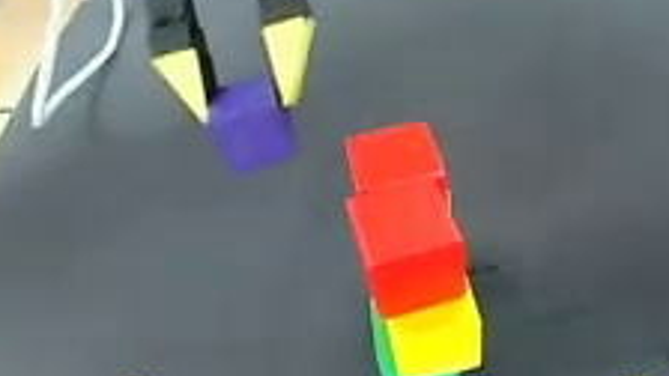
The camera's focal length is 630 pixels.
[request] The purple cube at (249, 120) doesn't move. Which way, right or left, does the red cube at (407, 237) need to travel in the image to reach it? Format: JSON
[reply] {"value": "left"}
[request] The yellow cube at (434, 341): which way does the purple cube at (249, 120) have to move to get there, right or left? Format: JSON
[reply] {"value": "right"}
[request] For the yellow cube at (434, 341) to reach the purple cube at (249, 120), which vertical direction in the image does it need to move? Format: JSON
[reply] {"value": "up"}
